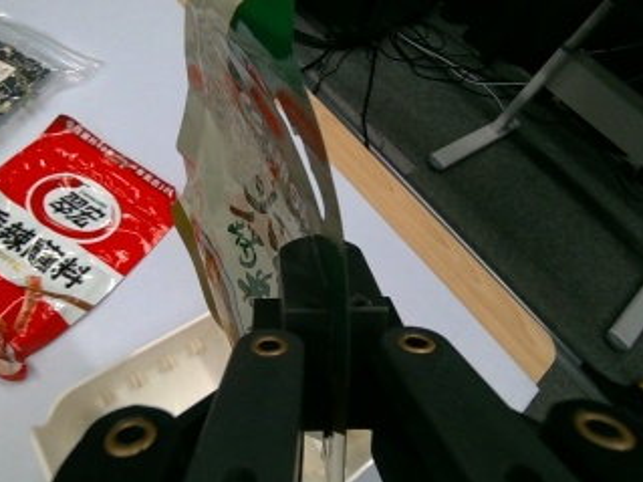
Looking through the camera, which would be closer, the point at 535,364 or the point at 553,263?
the point at 535,364

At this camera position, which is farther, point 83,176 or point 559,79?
point 559,79

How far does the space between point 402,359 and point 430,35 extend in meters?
2.196

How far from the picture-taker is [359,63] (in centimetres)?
175.9

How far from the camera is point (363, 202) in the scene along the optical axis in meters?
0.491

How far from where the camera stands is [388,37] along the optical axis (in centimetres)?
189.3

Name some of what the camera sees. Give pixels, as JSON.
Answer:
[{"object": "packet", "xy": [256, 192]}]

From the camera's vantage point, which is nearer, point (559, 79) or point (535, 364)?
point (535, 364)

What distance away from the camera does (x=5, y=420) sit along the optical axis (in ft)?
0.937

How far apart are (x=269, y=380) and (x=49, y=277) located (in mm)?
347

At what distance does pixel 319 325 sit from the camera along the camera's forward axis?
0.080 m

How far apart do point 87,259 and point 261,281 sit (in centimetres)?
27.0

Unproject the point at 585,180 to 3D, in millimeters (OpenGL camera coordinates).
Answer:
(1017, 234, -1794)

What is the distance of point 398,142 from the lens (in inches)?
62.91

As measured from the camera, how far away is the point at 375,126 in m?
1.603

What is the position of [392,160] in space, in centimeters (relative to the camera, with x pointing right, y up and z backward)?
(23.9, 27.8, -154.3)

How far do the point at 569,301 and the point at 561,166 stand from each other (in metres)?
0.606

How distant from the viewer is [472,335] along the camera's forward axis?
45.0 centimetres
